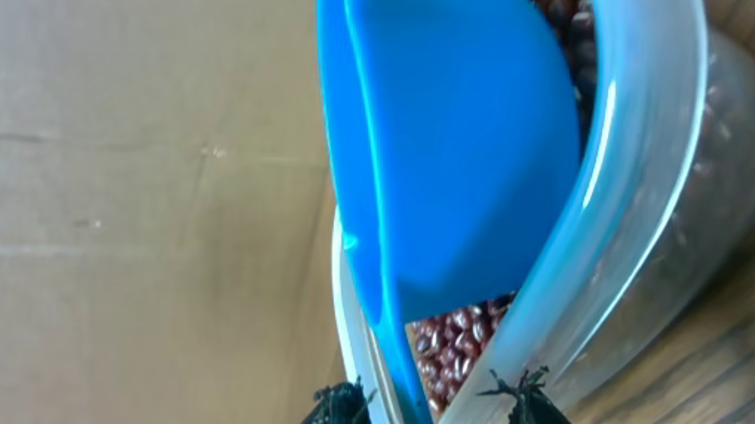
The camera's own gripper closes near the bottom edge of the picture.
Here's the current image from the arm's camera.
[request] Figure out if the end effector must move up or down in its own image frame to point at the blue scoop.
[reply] up
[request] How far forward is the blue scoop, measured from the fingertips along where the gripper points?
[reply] 2.1 centimeters
